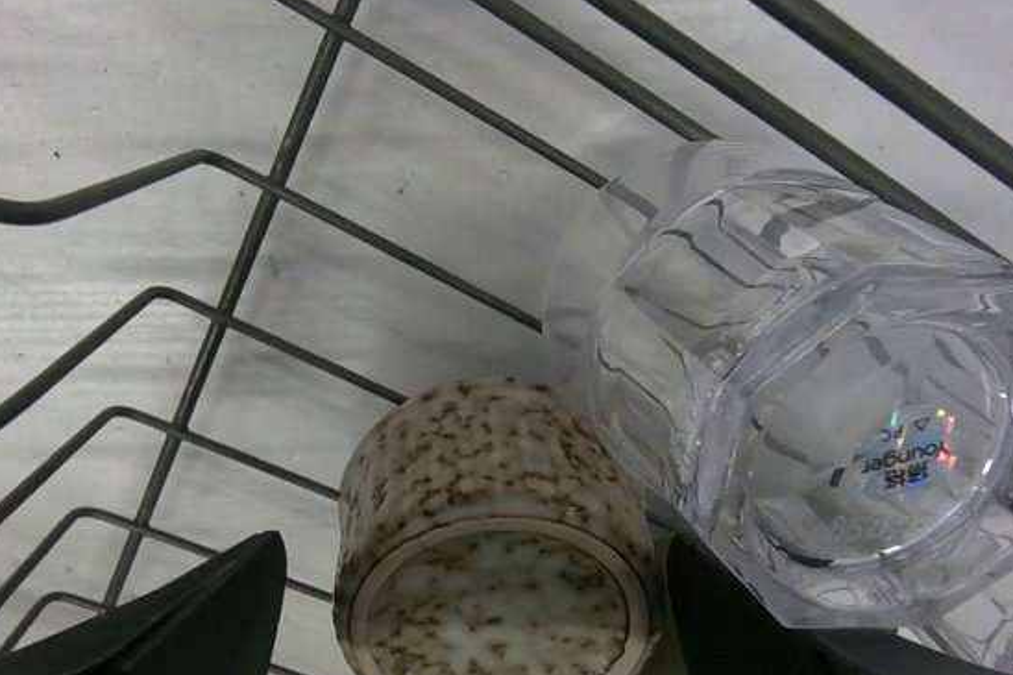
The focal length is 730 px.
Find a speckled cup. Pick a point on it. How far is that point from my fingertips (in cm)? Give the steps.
Where the fingertips would meet: pixel (470, 526), depth ≈ 14.9 cm
Speckled cup: pixel (490, 574), depth ≈ 13.4 cm
Forward = object depth - fingertip depth = 13.4 - 14.9 = -1.5 cm
Right of the fingertips ≈ 0.4 cm
Down from the fingertips ≈ 0.7 cm
Distance = √(forward² + right² + down²) = √((-1.5)² + 0.4² + 0.7²) = 1.7 cm
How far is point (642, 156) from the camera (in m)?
0.154
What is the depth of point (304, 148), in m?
0.152
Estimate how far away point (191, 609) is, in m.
0.101
